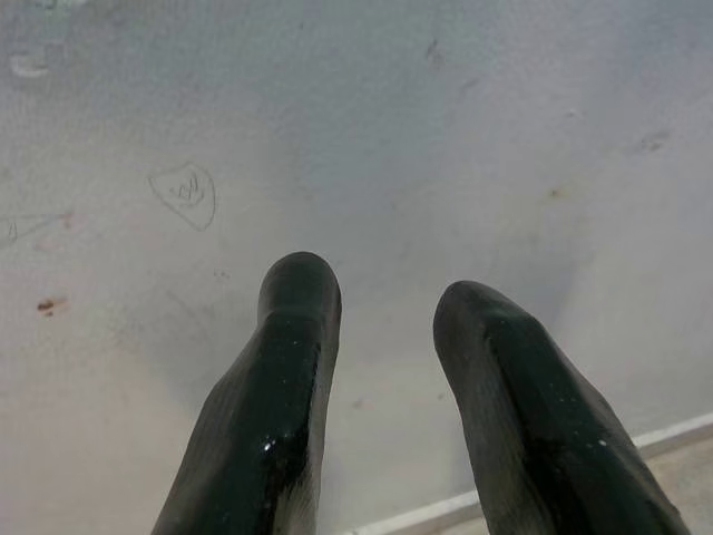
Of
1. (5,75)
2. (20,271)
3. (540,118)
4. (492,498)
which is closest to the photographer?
(492,498)

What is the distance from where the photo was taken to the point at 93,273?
10.34 inches

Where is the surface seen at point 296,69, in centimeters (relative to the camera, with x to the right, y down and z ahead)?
(-3.2, -10.1, 22.6)

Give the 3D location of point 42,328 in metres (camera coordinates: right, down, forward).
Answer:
(-0.197, 0.036, 0.277)

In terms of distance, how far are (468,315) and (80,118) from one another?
0.696 ft

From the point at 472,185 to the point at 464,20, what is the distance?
10.5 cm

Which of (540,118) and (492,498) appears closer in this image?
(492,498)

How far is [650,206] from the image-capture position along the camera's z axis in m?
0.375

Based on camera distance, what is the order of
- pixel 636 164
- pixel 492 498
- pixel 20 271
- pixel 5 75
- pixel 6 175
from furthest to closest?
pixel 636 164 → pixel 20 271 → pixel 6 175 → pixel 5 75 → pixel 492 498

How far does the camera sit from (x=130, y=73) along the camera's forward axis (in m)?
0.204

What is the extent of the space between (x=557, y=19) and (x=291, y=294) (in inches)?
9.88

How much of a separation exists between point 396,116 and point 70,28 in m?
0.159

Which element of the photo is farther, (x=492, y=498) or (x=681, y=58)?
(x=681, y=58)

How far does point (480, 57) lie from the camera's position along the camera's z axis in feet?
0.819

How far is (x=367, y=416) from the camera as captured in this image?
446 millimetres

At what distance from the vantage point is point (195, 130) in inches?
9.04

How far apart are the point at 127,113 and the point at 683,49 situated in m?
0.332

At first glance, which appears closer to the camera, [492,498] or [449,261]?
[492,498]

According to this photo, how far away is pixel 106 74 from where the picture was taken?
201 mm

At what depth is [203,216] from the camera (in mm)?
261

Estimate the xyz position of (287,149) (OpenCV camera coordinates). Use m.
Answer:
(-0.041, -0.067, 0.252)

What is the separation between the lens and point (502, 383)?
6.6 cm

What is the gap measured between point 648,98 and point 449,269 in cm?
17.8
